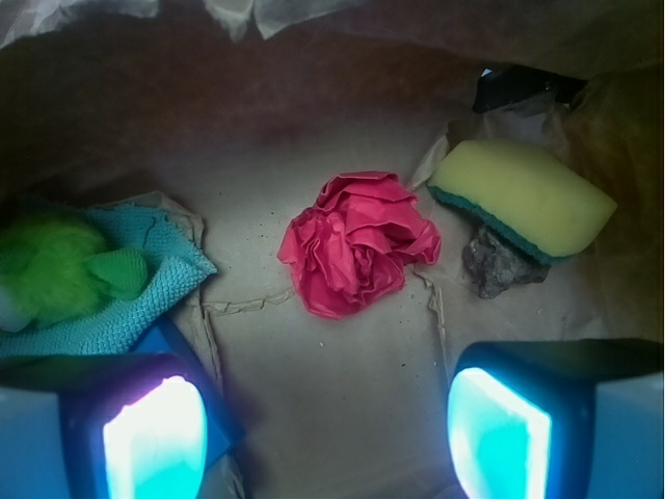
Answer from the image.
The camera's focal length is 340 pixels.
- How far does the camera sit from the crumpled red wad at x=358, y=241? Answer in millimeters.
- 112 millimeters
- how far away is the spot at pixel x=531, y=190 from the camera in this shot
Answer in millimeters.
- 121 millimeters
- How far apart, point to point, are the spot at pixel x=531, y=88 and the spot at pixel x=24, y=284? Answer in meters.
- 0.217 meters
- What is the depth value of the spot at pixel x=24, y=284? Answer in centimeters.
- 11.5 centimeters
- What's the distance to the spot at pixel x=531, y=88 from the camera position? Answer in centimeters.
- 14.2 centimeters
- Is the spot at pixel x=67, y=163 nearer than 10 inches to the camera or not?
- Yes
